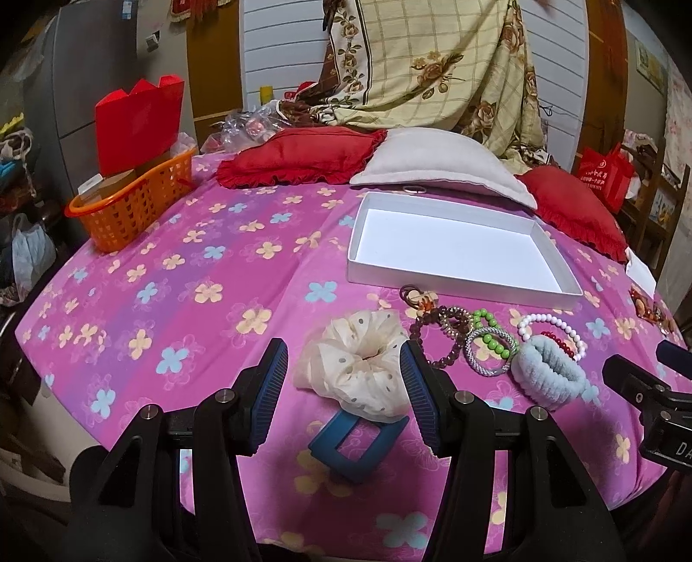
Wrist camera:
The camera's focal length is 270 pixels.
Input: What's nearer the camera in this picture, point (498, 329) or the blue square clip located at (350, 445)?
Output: The blue square clip located at (350, 445).
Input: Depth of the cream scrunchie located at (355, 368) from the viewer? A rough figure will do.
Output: 18 cm.
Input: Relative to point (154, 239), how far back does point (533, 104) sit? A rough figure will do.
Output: 30 cm.
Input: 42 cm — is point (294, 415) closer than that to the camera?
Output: Yep.
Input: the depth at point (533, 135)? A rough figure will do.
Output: 79 cm.
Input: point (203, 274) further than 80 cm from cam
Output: Nope.
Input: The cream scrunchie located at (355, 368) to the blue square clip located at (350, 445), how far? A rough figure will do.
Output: 7 cm.
